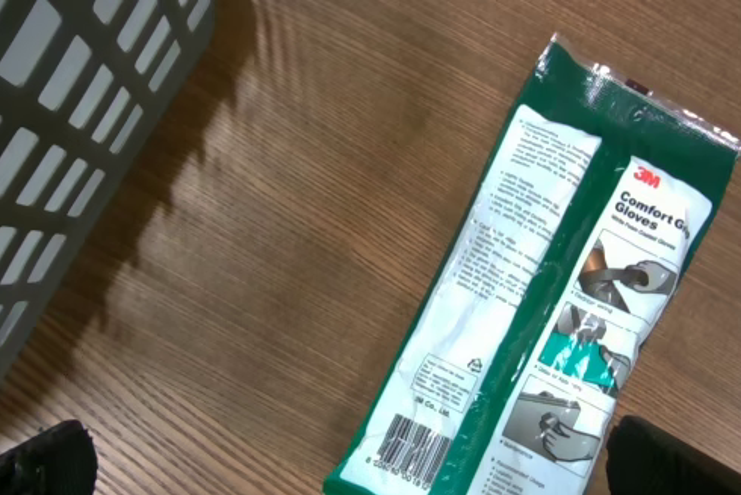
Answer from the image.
To fit around the barcode located at [413, 448], the fingers should spread three centimetres.
